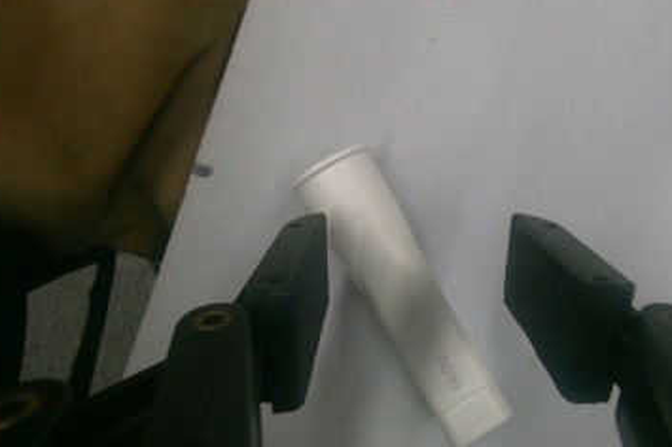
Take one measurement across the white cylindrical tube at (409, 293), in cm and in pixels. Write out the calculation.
True span ~ 1.8 cm
Edge pixels: (377, 313), (433, 279)
Span in the image = sqrt((433 - 377)**2 + (313 - 279)**2) = 66 px
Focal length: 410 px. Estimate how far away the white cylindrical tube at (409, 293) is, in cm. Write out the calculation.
Distance = focal length * true span / span in the image = 410 * 1.8 / 66 = 11.2 cm
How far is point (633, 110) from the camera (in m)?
0.14
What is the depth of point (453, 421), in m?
0.11
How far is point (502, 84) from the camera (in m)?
0.14
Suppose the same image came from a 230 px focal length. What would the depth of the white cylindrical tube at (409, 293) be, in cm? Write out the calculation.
Distance = focal length * true span / span in the image = 230 * 1.8 / 66 = 6.3 cm
